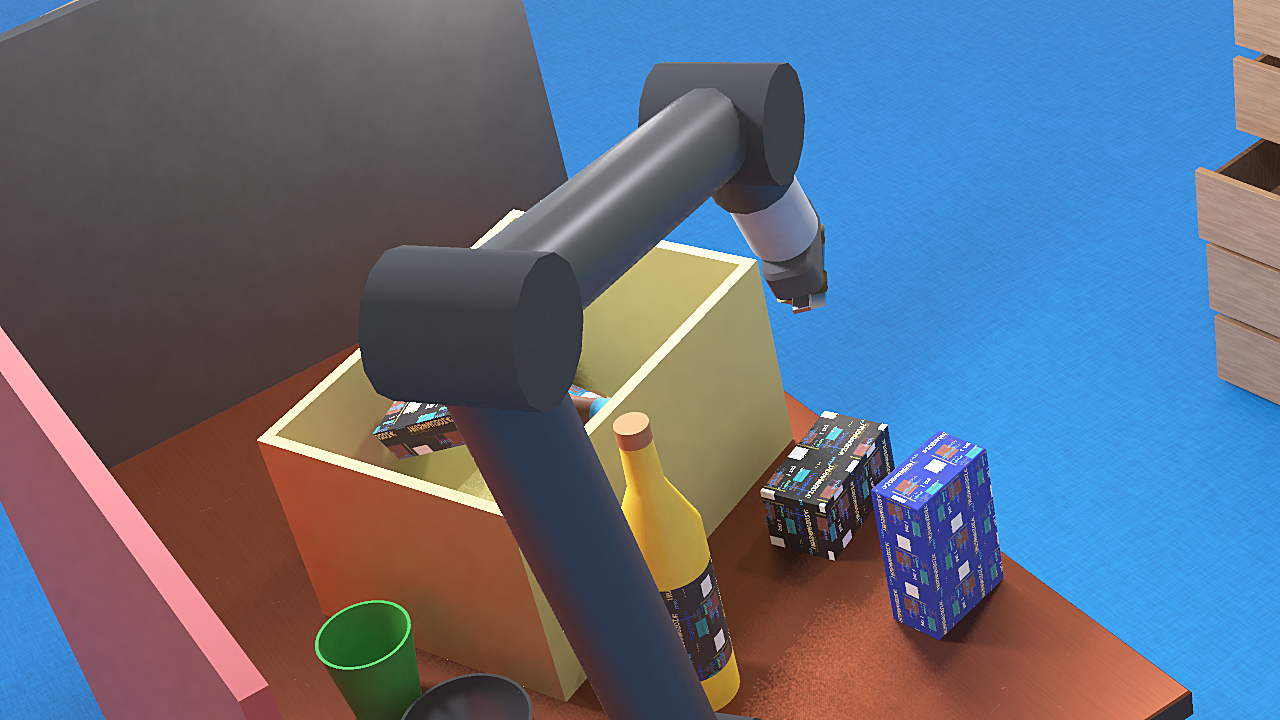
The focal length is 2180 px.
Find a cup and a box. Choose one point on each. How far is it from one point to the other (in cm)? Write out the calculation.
Cup: pixel (365, 646), depth ≈ 200.5 cm
Box: pixel (938, 533), depth ≈ 187.9 cm
Difference across the image ≈ 52.2 cm
Depth difference = 200.5 − 187.9 = 12.6 cm
Straight-line distance = √(difference across the image² + depth difference²) = √(52.2² + 12.6²) = 53.7 cm
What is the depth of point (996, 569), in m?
1.967
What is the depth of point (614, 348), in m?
2.267
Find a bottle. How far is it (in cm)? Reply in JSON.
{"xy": [677, 559], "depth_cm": 181.6}
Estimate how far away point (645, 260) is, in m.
2.156
